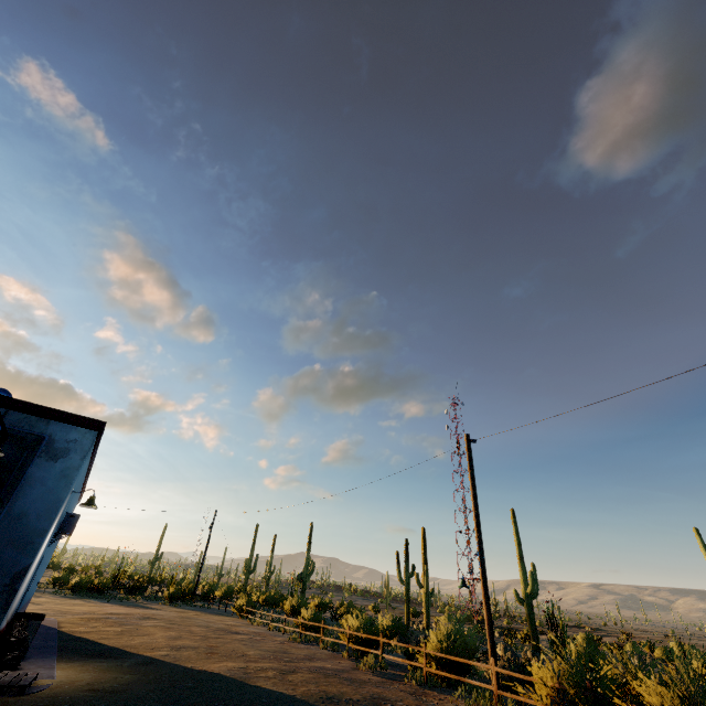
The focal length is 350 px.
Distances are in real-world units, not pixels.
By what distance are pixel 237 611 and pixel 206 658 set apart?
21.0 m

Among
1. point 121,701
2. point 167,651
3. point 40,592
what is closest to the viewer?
point 121,701

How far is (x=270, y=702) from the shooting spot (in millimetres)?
7094

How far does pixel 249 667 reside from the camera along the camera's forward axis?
9.92m

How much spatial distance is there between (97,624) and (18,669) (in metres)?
10.3

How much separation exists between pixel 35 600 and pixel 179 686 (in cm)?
2696

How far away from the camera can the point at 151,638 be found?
528 inches

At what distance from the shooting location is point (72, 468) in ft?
27.1

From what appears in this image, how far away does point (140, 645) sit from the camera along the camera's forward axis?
39.1 ft

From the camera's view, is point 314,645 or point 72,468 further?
point 314,645

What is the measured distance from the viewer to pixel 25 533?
7.37 meters

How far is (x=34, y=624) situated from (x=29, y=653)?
152cm

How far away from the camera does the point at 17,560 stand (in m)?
7.14

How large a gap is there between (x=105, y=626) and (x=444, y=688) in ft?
48.6

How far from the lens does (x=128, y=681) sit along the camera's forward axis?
25.3ft

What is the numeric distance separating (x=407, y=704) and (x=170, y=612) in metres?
25.8

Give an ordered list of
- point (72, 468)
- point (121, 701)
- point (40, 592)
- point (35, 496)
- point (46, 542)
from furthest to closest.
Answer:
1. point (40, 592)
2. point (46, 542)
3. point (72, 468)
4. point (35, 496)
5. point (121, 701)

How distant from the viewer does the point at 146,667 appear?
29.8 ft

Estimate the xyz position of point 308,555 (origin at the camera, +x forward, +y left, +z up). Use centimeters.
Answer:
(4291, 543, -2460)

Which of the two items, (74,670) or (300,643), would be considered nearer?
(74,670)

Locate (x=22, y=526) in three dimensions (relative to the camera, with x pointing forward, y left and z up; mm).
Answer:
(7383, 6910, -3634)

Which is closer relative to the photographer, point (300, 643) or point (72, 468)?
point (72, 468)

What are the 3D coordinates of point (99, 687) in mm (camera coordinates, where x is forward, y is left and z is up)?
(7148, 5127, -6780)
